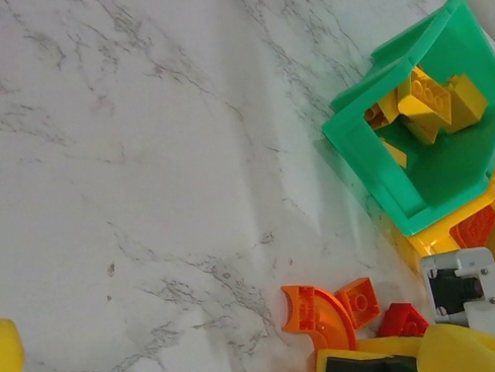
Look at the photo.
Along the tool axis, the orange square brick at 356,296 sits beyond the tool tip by 0.173 metres.
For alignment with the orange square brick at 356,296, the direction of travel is right.
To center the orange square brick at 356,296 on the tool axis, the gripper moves 0.107 metres to the right and 0.133 metres down.
